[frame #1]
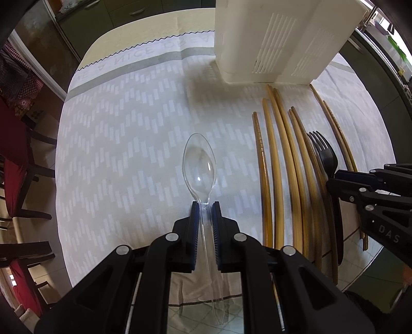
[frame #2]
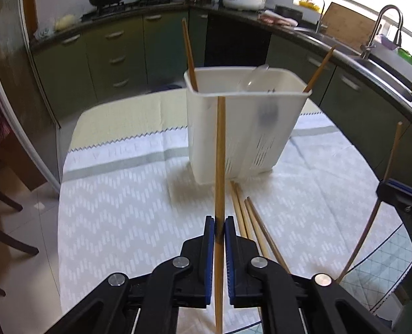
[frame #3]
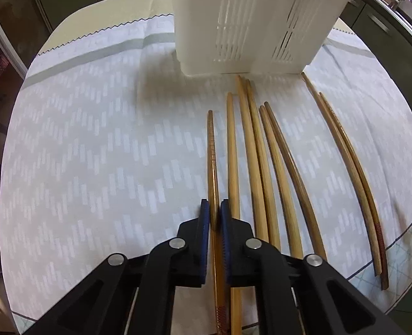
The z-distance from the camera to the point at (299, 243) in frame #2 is 25.5 centimeters.
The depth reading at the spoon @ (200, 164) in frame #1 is 13.7 centimeters.
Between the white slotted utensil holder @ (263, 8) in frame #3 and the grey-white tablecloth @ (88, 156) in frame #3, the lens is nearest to the white slotted utensil holder.
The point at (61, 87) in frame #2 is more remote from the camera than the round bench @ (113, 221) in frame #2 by 94.2 centimeters.
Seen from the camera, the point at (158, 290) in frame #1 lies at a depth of 4.5 centimeters.
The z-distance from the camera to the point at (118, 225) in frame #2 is 26.3 centimeters.
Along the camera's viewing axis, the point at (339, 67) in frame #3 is 19.2 centimeters out.
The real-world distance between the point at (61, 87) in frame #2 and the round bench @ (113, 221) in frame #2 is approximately 154.2 centimeters.
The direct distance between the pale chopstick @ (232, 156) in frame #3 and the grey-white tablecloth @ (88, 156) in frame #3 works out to 11.5 centimeters.
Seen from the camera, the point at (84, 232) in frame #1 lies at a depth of 12.1 centimeters.
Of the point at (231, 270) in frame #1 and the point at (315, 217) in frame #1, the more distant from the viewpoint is the point at (315, 217) in frame #1.
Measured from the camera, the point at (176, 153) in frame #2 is 34.9 centimeters away.
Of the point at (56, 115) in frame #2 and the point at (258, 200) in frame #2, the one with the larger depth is the point at (56, 115) in frame #2.
